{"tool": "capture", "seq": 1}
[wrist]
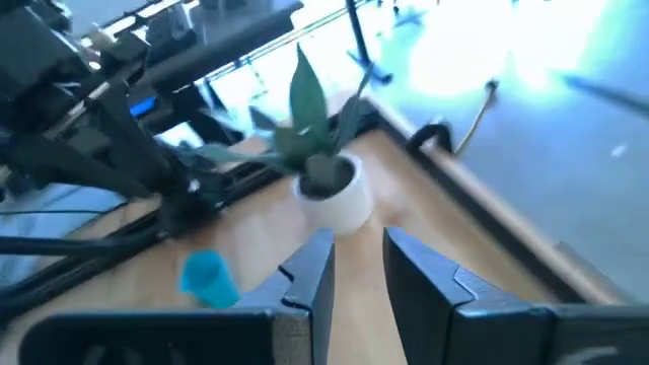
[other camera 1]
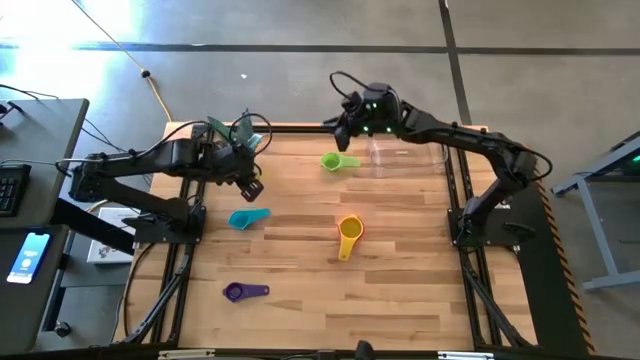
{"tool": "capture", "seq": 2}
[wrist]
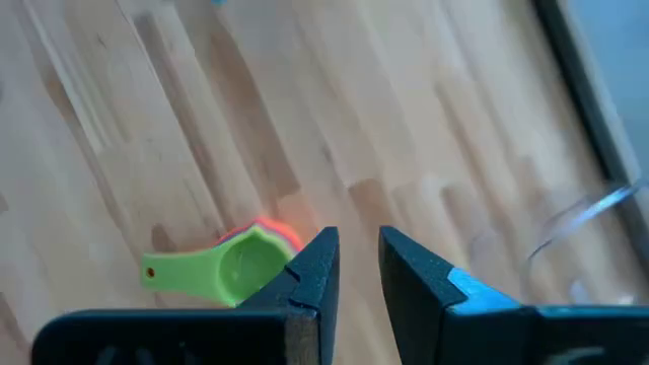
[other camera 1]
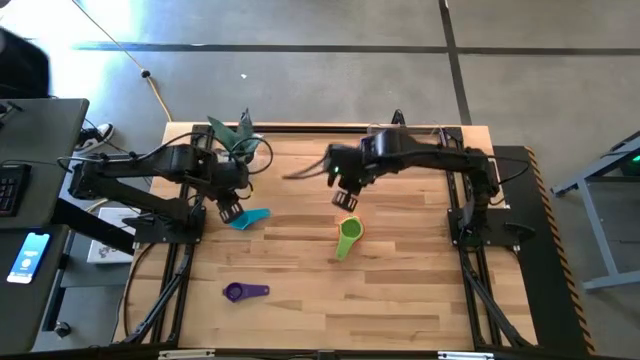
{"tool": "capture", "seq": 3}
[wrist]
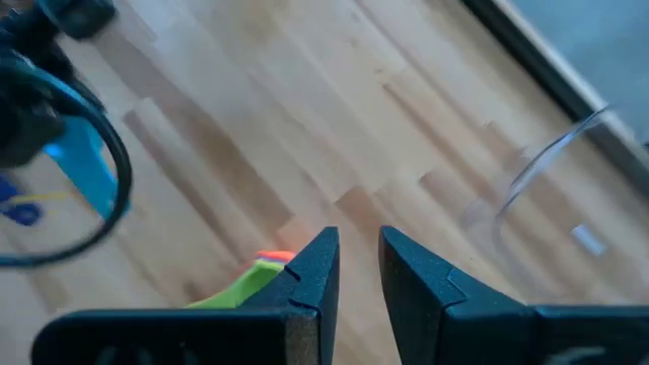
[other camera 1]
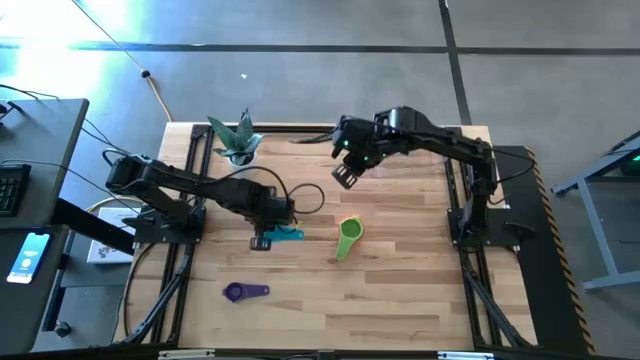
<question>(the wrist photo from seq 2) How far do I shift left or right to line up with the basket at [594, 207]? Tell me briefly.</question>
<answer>Roughly 29.4 cm to the right for the basket at [594, 207].</answer>
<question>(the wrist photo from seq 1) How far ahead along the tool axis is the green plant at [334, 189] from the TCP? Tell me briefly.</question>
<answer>30.2 cm or so.</answer>
